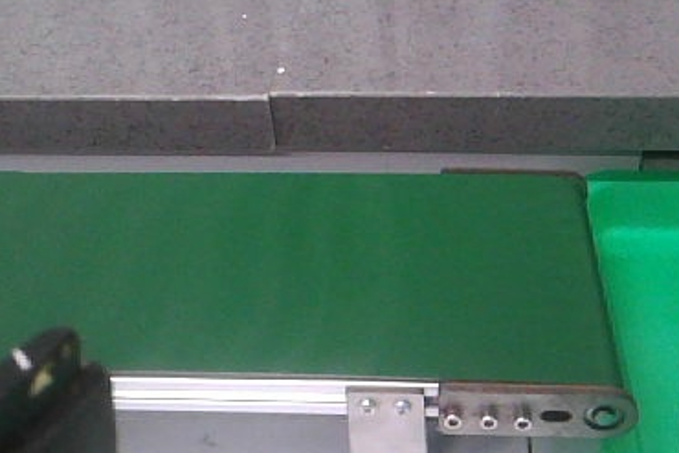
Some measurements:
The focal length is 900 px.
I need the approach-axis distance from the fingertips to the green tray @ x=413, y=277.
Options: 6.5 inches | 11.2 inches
11.2 inches
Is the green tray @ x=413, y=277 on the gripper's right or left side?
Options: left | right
right
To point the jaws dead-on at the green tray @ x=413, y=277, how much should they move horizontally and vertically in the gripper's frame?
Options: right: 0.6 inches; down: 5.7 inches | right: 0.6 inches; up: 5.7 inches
right: 0.6 inches; down: 5.7 inches
